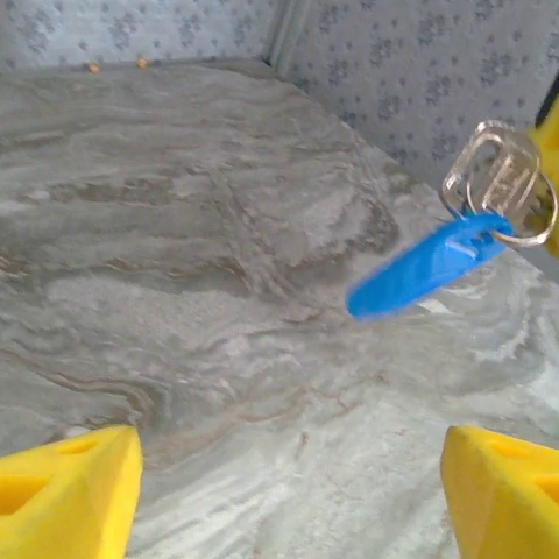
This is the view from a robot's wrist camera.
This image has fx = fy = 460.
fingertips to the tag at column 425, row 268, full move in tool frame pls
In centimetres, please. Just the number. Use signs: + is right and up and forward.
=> (3.1, 2.8, 2.9)
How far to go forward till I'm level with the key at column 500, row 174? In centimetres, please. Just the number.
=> 4.0
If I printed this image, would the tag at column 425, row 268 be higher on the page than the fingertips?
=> yes
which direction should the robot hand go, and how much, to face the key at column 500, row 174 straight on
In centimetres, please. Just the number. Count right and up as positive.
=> (4.9, 4.8)
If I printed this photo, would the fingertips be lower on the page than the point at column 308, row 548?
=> no
